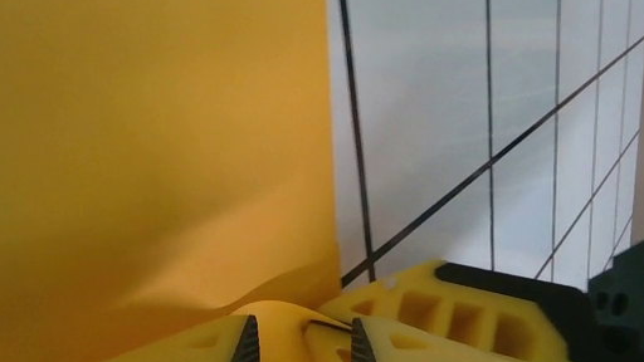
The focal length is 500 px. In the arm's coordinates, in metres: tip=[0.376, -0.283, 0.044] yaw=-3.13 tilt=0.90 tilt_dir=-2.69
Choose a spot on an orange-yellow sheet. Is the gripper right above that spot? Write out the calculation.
Orange-yellow sheet: at (115, 130)
Going straight down, the gripper lands at: (201, 295)
Offset right in the picture ≈ -0.020 m
Offset up in the picture ≈ 0.039 m
Picture right, in the arm's axes = (cos(yaw), sin(yaw)) = (cos(-3.13), sin(-3.13)) = (-1.000, -0.012)
Picture up, in the arm's axes = (-sin(yaw), cos(yaw)) = (0.012, -1.000)
Move = offset right × picture right + offset up × picture up = -0.020 × (-1.000, -0.012) + 0.039 × (0.012, -1.000) = (0.020, -0.039) m
Target = tip + move = (0.376, -0.283) + (0.020, -0.039) = (0.396, -0.322) m
Distance to move = √(0.020² + (-0.039)²) = 0.044 m
Lined up (within 0.02 m)? 0.044 ≥ 0.02, so no
